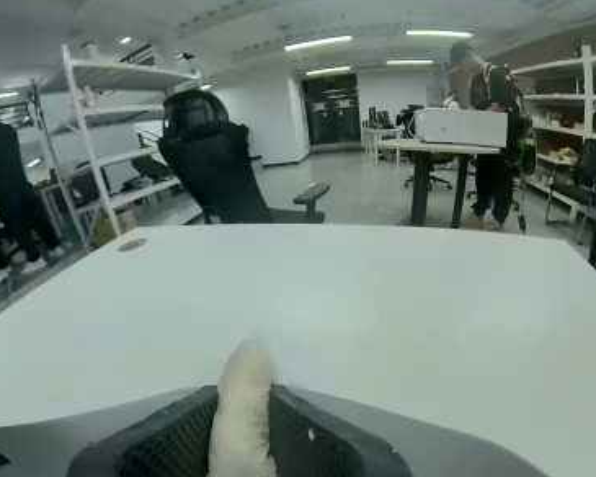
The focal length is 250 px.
Quick one: depth of the tissue at column 242, row 427? I need it in centimeters. -> about 8.8 centimetres
depth of point column 444, row 149 relative to point column 231, row 195, how much more
I need it in centimeters. -> about 68.4 centimetres
Is point column 120, row 226 farther from the camera than point column 149, row 304? -> yes
how far point column 381, row 374 from the tissue at column 242, row 427
I need it in centimeters. -> about 9.7 centimetres
